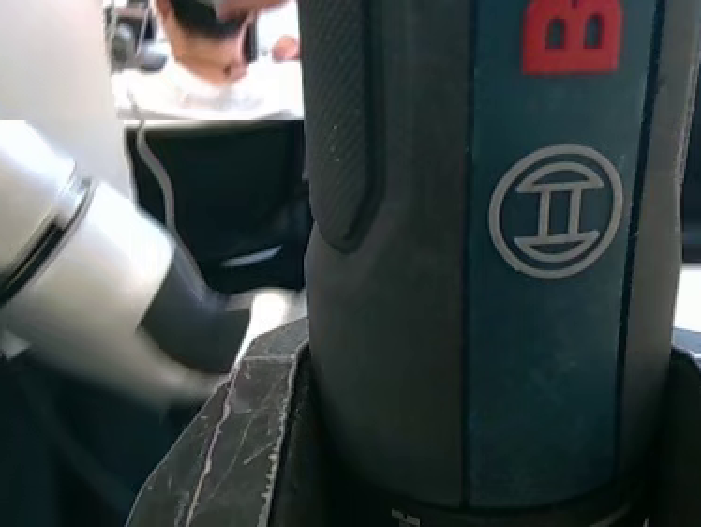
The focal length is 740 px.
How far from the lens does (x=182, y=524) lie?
0.062 metres

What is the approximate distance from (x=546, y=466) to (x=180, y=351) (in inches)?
9.00

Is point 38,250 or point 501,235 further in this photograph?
point 38,250

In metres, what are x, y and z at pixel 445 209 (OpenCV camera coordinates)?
(0.008, -0.004, 0.060)

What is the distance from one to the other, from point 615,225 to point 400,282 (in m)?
0.019

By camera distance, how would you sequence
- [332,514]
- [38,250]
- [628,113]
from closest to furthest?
[628,113] → [332,514] → [38,250]

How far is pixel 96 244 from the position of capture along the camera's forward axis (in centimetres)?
26.5

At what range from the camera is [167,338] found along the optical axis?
10.94 inches

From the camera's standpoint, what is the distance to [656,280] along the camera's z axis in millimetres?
65

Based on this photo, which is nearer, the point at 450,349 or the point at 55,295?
the point at 450,349

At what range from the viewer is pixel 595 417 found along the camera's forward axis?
6.7 cm

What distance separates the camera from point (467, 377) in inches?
2.53

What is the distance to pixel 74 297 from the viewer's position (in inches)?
10.35

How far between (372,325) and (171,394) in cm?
23.3

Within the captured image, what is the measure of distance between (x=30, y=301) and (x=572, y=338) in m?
0.234

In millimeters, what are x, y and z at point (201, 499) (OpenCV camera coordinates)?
(-12, 20, 63)

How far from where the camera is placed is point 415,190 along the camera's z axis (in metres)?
0.060

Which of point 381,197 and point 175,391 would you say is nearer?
point 381,197

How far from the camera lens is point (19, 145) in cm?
26.1

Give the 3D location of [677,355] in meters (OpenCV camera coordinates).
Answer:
(0.035, 0.010, 0.075)

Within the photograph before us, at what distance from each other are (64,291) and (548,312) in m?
0.230

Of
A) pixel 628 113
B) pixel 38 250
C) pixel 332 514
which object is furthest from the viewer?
pixel 38 250
